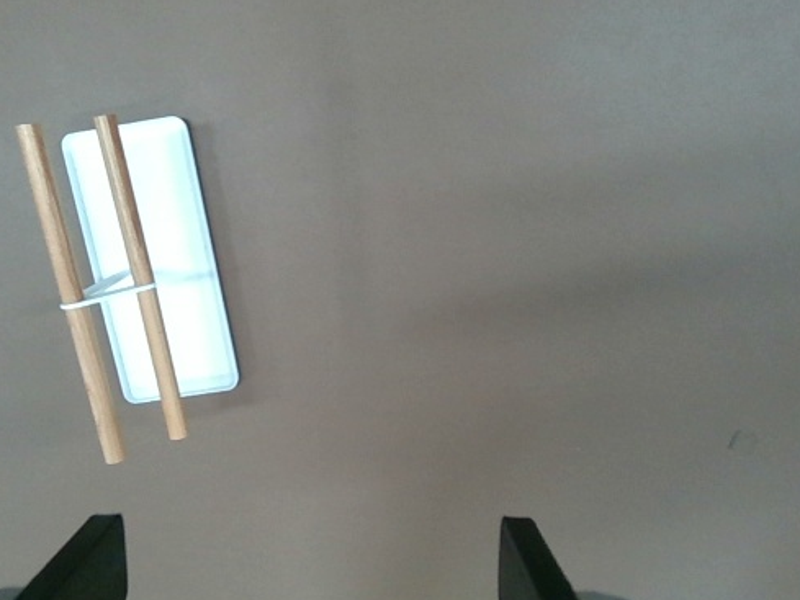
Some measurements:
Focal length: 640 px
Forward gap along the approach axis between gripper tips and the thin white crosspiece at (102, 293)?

11.4 inches

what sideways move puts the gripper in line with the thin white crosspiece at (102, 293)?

left by 6.6 inches

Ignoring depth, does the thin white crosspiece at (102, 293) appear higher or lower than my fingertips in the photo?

higher

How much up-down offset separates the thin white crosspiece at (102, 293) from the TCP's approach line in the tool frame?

up by 2.0 inches

